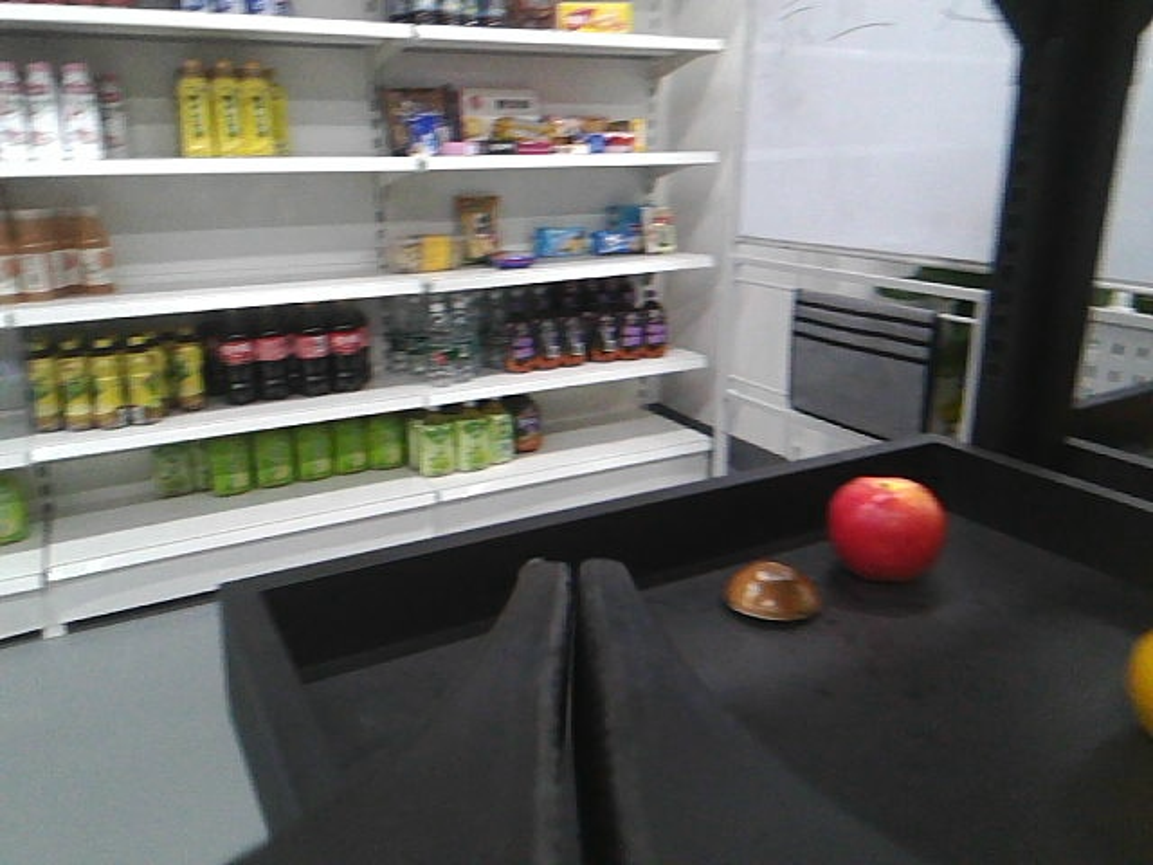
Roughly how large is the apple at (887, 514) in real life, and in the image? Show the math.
True size ≈ 8.8 cm
Edges: (887, 478), (887, 581)
Apparent size = 581 − 478 = 103 px
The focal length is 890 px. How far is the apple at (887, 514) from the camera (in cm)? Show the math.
Depth = focal length × true size / apparent size = 890 × 8.8 / 103 = 76.0 cm
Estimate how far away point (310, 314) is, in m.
2.37
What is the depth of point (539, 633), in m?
0.10
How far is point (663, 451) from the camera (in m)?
2.71
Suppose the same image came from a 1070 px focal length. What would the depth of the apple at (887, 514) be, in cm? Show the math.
Depth = focal length × true size / apparent size = 1070 × 8.8 / 103 = 91.4 cm
